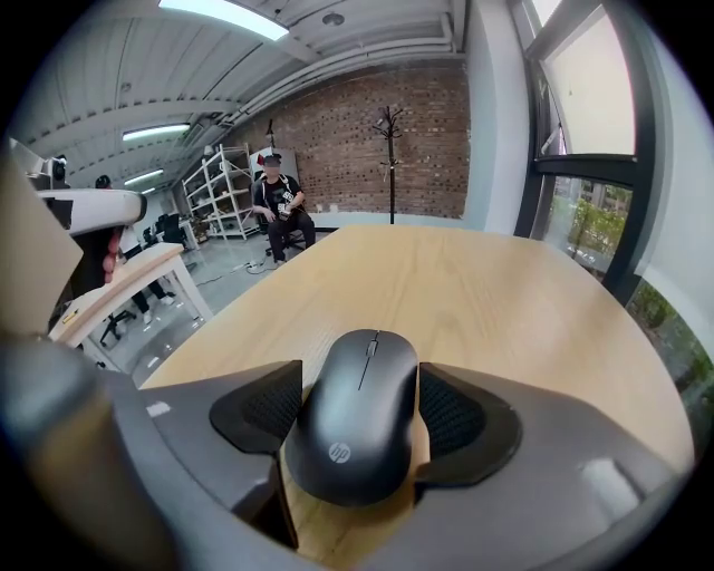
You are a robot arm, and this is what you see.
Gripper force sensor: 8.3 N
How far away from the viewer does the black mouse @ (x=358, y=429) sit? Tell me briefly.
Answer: Its depth is about 0.062 meters.
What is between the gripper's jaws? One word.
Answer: Mouse
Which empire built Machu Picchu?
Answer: Machu Picchu was built by the Inca Empire.
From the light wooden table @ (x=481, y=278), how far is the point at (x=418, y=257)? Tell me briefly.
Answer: Just about 0.102 meters.
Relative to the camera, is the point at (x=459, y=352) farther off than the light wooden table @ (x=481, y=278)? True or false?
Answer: false
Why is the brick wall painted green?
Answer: The brick wall isn't green; it's reddish-brown.
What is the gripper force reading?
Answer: 8.3 N
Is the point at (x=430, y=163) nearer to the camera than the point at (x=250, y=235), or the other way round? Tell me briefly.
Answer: It's the point at (x=430, y=163).
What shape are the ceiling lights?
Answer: Long and rectangular
